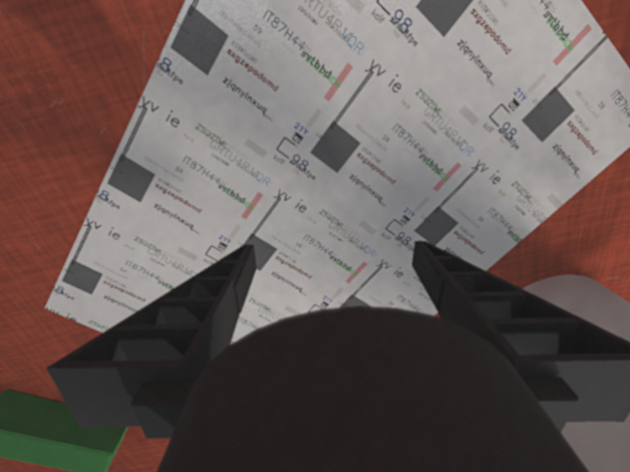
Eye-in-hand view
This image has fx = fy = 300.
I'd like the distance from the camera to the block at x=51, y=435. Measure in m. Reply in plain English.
It's 0.208m away.
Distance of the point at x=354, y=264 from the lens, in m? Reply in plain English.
Somewhere near 0.182m.
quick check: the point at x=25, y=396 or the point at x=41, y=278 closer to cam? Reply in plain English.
The point at x=41, y=278 is closest.
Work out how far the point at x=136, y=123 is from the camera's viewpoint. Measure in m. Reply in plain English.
That's 0.142m.
